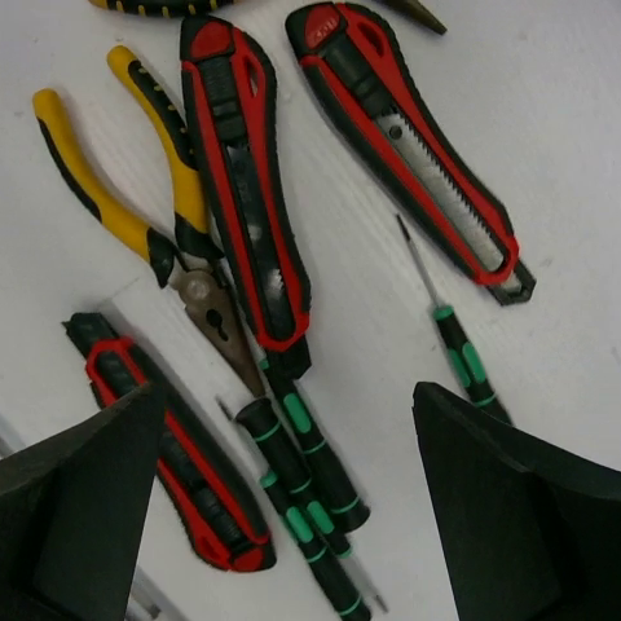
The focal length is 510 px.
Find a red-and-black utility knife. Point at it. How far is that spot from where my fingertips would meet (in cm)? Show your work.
Where the fingertips would meet: at (288, 394), depth: about 14.9 cm
Red-and-black utility knife: at (215, 503), depth: about 24.6 cm
Forward = object depth - fingertip depth = 24.6 - 14.9 = 9.7 cm
Right of the fingertips: about -3.7 cm
Down from the fingertips: about 6.9 cm
Total distance = sqrt(forward^2 + right^2 + down^2) = sqrt(9.7^2 + (-3.7)^2 + 6.9^2) = 12.5 cm
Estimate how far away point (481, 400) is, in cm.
24.3
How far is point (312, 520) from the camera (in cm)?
25.8
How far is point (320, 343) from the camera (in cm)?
24.8
